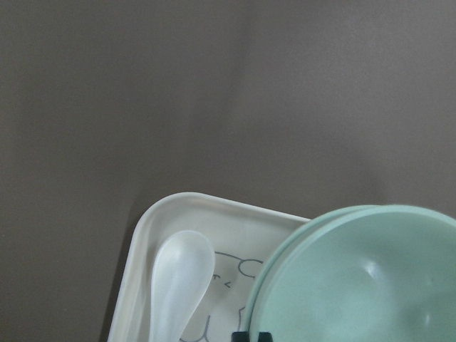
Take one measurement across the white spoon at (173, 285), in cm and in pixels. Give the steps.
Real span ≈ 3.4 cm
Edge pixels: (151, 283), (206, 290)
Span in pixels = √((206 − 151)² + (290 − 283)²) = 55 px
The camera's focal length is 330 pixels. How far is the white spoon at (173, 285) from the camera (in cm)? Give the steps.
Depth = focal length × real span / span in pixels = 330 × 3.4 / 55 = 20.4 cm
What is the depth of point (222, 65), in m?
0.216
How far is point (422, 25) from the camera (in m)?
0.230
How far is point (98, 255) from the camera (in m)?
0.211
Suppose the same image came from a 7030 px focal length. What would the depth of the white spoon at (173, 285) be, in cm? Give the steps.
Depth = focal length × real span / span in pixels = 7030 × 3.4 / 55 = 434.6 cm
